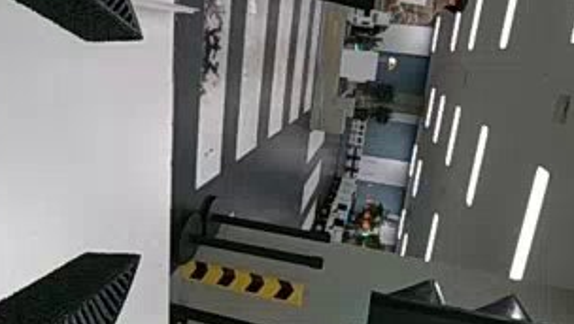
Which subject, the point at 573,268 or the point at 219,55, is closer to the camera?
the point at 219,55

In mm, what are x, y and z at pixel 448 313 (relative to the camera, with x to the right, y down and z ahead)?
(658, 620, 1683)

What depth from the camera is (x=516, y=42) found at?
526.4 cm

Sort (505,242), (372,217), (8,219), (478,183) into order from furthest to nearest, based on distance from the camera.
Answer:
(372,217)
(478,183)
(505,242)
(8,219)

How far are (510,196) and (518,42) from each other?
6.826 feet

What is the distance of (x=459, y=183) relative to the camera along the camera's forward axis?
7.21 metres

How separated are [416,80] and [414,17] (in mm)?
7976

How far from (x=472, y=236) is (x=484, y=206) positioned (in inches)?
22.08

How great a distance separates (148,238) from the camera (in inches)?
26.44

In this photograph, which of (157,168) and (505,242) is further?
(505,242)

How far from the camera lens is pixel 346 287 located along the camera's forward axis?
105.00 inches

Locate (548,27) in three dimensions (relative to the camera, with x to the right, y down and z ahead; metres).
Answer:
(2.778, -1.437, 4.262)

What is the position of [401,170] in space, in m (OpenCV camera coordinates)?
(3.308, 0.241, 11.887)

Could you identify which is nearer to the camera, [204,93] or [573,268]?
[204,93]

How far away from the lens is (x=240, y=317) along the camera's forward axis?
2.66 metres

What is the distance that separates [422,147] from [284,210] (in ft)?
23.35

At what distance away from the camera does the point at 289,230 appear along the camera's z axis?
2.91 meters

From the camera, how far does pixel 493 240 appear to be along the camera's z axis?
4.99 metres

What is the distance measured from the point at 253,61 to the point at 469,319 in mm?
2493

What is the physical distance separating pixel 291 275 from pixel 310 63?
3.89m

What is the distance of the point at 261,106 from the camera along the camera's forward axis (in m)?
3.86

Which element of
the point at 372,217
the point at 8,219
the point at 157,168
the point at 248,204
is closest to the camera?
the point at 8,219

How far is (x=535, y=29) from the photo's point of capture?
466.5cm
